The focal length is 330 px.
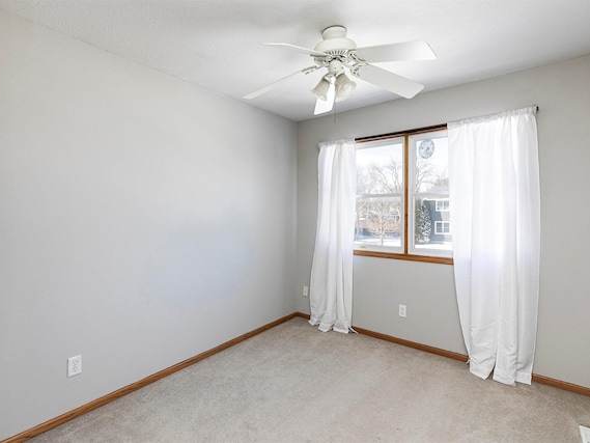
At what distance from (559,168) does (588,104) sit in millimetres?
470

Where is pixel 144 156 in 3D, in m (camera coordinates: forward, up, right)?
(2.54, 0.50, -1.15)

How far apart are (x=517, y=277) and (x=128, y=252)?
2970mm

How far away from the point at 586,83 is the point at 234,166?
2888 millimetres

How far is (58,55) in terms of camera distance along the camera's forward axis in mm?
2066

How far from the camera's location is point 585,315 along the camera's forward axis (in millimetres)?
2344

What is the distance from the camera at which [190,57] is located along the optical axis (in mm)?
2392

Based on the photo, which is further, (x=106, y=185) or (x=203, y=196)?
(x=203, y=196)

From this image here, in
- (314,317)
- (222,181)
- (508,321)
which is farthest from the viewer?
(314,317)

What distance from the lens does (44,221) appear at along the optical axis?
6.61 ft

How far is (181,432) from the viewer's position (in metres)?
1.99

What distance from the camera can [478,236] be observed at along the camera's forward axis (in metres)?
2.73

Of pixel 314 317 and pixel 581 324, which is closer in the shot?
pixel 581 324

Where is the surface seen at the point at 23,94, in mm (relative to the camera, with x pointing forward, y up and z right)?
(1926, 734, -1577)

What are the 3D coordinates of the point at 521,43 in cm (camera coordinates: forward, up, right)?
(215, 118, 149)

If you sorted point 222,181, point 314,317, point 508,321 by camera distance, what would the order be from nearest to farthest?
point 508,321, point 222,181, point 314,317

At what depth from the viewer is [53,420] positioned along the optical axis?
2.05m

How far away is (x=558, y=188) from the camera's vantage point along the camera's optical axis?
2441 millimetres

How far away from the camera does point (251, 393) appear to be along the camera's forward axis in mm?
2404

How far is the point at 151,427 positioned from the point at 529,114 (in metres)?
3.43

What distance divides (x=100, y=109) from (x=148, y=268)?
119 centimetres

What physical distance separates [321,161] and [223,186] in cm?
122

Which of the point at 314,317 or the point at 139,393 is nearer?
the point at 139,393
